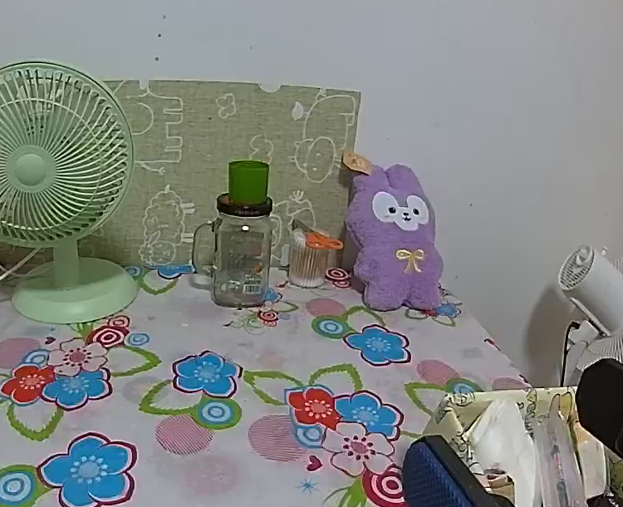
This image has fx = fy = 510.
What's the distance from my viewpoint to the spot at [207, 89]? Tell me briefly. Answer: The depth is 700 millimeters.
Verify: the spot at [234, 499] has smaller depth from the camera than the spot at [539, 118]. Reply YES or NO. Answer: YES.
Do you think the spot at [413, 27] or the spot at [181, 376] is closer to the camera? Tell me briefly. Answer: The spot at [181, 376] is in front.
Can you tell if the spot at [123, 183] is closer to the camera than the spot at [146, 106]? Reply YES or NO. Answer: YES.
